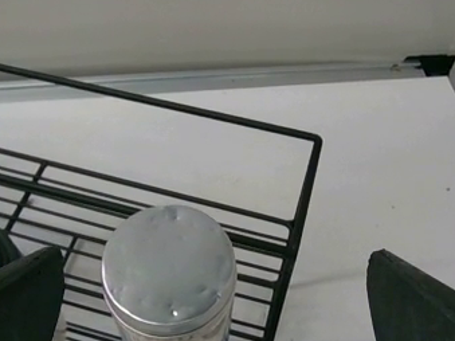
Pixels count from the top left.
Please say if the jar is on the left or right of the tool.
Relative to the end effector, the jar falls on the left.
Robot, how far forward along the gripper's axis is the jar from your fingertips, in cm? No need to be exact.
Projected onto the approach axis, the distance from the fingertips to the jar comes to 4 centimeters.
